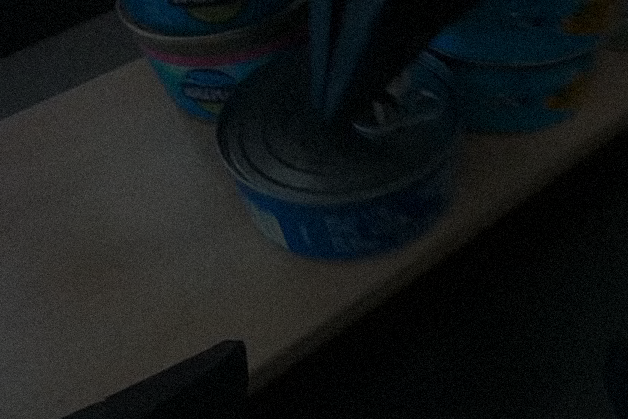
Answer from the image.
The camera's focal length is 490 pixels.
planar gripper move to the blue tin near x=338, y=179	Left by 2.5 cm, up by 3.1 cm
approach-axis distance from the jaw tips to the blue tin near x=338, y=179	6.1 cm
